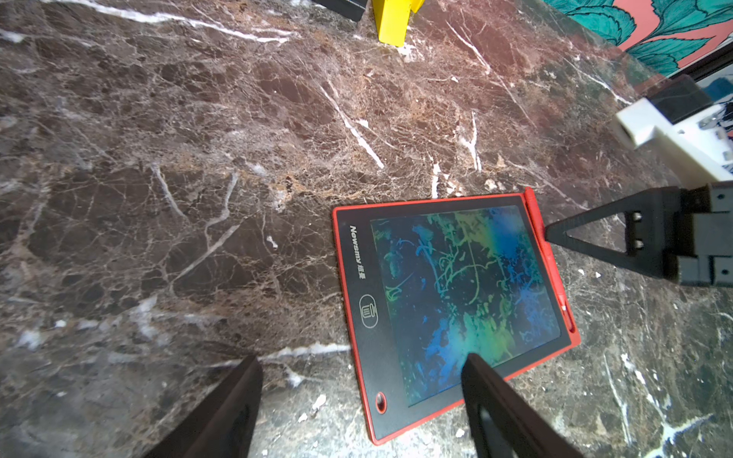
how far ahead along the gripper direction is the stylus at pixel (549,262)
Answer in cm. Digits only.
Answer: 14.7
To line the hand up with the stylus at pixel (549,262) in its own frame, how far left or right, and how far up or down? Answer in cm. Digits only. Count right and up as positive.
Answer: 18.7, -5.9
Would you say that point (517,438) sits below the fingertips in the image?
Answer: yes
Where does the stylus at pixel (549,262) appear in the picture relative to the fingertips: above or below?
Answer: above
